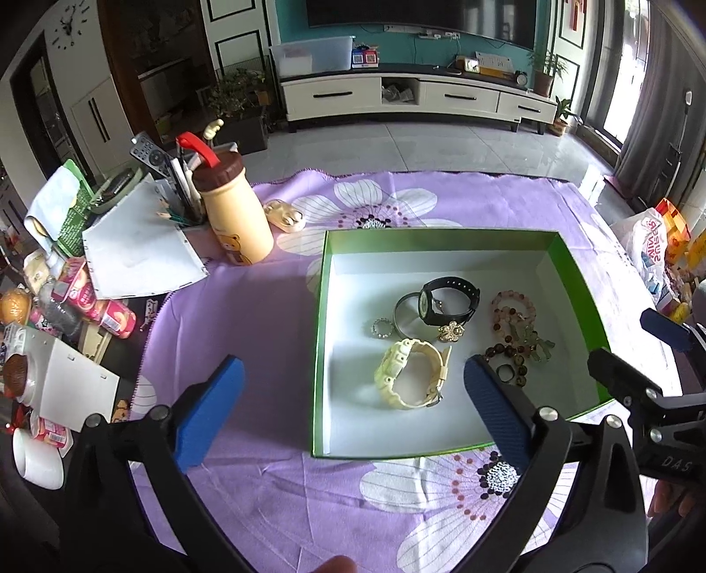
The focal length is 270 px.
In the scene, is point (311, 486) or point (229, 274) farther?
point (229, 274)

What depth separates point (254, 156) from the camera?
144.3 cm

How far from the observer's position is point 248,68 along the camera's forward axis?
52.31 inches

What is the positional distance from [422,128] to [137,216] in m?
1.710

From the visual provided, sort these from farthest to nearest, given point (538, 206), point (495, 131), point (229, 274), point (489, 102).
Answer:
point (495, 131) → point (489, 102) → point (538, 206) → point (229, 274)

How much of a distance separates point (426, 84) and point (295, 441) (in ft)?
6.019

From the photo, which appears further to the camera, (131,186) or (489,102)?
(489,102)

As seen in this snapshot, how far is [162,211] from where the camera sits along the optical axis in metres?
0.298

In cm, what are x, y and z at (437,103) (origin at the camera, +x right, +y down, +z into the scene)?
(55.3, -114.6, 143.7)

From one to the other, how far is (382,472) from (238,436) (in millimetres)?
139

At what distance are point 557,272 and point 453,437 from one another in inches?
8.82

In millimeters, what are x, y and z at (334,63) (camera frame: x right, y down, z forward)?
(-111, -1281, 1230)

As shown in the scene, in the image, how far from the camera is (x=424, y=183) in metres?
0.428

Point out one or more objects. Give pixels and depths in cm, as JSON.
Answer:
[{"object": "black watch", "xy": [448, 300], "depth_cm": 29.2}, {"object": "brown lid", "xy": [220, 170], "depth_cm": 24.1}, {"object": "cream watch", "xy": [408, 377], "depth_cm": 24.2}, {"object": "earbud case", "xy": [286, 216], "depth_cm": 36.5}, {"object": "gold flower brooch", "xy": [450, 331], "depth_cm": 25.3}, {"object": "green box", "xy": [324, 273], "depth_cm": 23.7}]

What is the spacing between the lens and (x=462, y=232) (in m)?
0.261

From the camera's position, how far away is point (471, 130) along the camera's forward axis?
1.539m

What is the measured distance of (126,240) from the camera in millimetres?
273

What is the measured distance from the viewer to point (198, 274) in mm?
293
